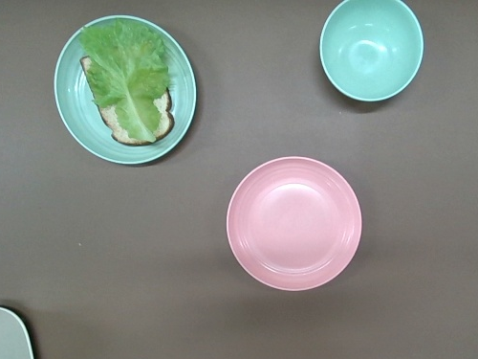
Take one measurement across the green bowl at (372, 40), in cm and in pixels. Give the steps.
True size ≈ 13.5 cm
Opposite edges: (319, 50), (423, 50)
Size in the image = 423 - 319 = 104 px
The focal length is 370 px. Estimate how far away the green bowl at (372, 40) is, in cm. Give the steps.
Depth = focal length × true size / size in the image = 370 × 13.5 / 104 = 48.0 cm
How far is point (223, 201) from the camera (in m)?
0.563
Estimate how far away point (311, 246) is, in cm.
56.6
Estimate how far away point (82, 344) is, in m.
0.599
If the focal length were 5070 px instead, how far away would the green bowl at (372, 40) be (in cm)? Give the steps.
Depth = focal length × true size / size in the image = 5070 × 13.5 / 104 = 658.1 cm
